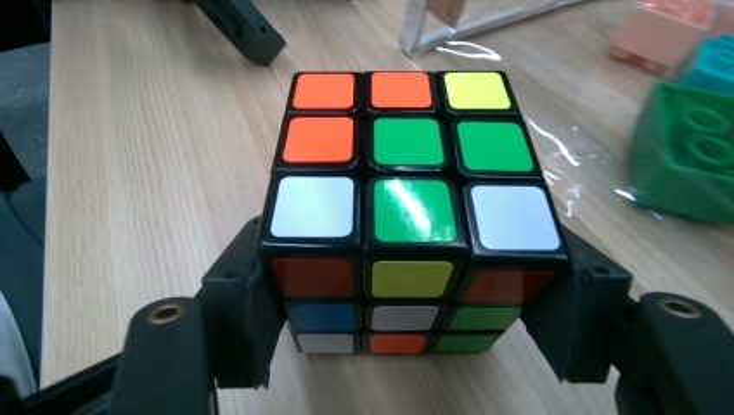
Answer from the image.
depth at the green studded block at x=688, y=159 = 13 cm.
distance to the spot at pixel x=130, y=178 minus distance to the spot at pixel x=170, y=284 = 3 cm.
the spot at pixel x=321, y=163 distance from lens = 8 cm.
spatial distance the green studded block at x=688, y=159 to the spot at pixel x=35, y=168 = 121 cm.
estimated depth of the spot at pixel x=331, y=83 = 9 cm.
direct distance the spot at pixel x=130, y=178–the spot at pixel x=331, y=83 = 11 cm.
the spot at pixel x=64, y=327 observed depth = 12 cm.
the spot at pixel x=499, y=282 distance from viewpoint = 7 cm.
